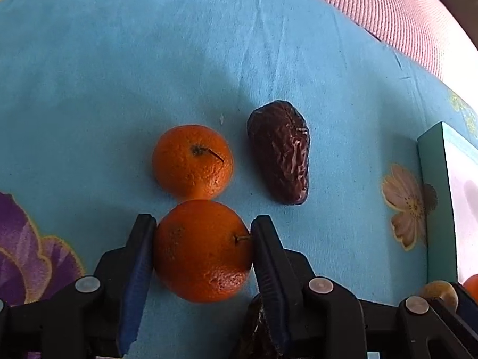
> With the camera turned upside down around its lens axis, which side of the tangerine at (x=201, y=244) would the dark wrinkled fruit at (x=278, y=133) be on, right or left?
left
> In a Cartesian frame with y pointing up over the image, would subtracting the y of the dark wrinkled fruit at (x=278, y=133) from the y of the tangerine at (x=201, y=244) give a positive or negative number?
negative
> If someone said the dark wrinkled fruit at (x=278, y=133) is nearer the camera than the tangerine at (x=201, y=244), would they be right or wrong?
wrong
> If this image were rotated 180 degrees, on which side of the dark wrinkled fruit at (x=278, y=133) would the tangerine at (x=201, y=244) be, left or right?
right
